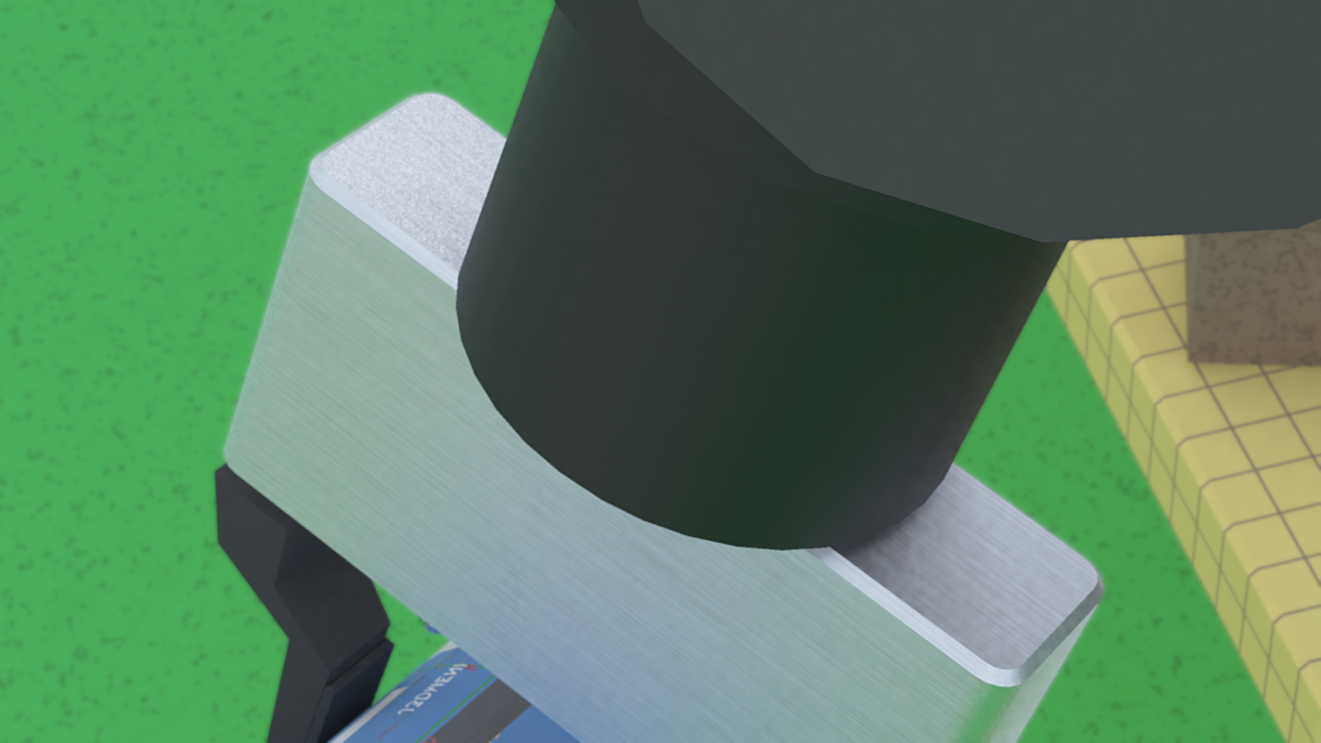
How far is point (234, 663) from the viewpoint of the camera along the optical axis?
1718 mm

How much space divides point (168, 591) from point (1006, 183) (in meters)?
1.484

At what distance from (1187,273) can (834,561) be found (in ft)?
1.294

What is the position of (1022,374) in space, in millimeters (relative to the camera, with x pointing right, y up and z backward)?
(204, -2, -1843)

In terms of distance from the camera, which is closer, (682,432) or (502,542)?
(682,432)

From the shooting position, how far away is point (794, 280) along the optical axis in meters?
0.352

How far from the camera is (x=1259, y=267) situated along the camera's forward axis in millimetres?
733

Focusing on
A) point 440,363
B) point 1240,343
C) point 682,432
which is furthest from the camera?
point 1240,343

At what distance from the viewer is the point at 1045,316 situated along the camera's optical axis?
187.6 centimetres

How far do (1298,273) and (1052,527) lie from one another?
1035 mm

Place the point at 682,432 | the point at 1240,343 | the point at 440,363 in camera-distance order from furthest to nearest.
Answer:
1. the point at 1240,343
2. the point at 440,363
3. the point at 682,432

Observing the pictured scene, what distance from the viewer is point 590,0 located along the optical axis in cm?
33.8

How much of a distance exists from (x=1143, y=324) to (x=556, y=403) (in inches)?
16.13

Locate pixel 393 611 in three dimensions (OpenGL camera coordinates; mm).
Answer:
(-142, -128, -1738)

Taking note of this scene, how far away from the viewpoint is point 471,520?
422 millimetres

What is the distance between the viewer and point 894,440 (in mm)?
375

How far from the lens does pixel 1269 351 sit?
751 mm

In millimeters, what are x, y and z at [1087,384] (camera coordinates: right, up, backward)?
(240, -7, -1836)

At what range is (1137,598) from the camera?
1722 mm

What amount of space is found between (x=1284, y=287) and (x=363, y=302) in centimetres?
36.8

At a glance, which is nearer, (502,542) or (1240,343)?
(502,542)

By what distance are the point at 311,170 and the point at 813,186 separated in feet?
0.326

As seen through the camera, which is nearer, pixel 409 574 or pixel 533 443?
pixel 533 443
